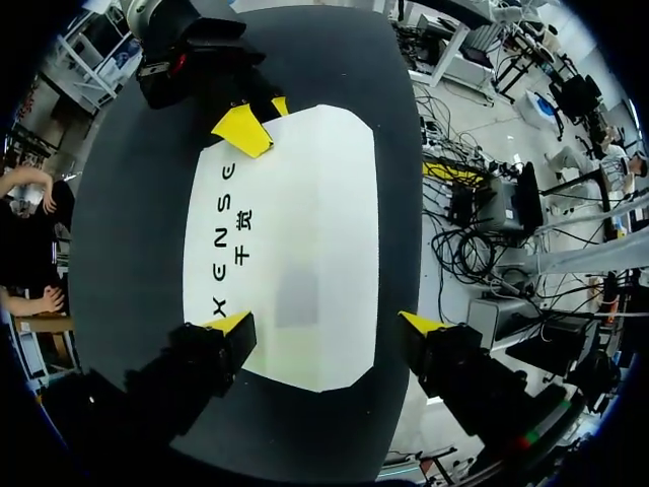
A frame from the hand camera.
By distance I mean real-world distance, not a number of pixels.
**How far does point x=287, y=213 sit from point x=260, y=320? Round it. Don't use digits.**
Three inches

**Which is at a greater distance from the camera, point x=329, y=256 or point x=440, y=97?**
Point x=440, y=97

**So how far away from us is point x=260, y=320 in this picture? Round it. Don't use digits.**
Five inches

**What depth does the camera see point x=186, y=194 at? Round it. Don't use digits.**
Eight inches

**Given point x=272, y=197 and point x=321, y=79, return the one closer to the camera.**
Point x=272, y=197

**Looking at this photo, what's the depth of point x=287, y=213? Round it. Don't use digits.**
Five inches

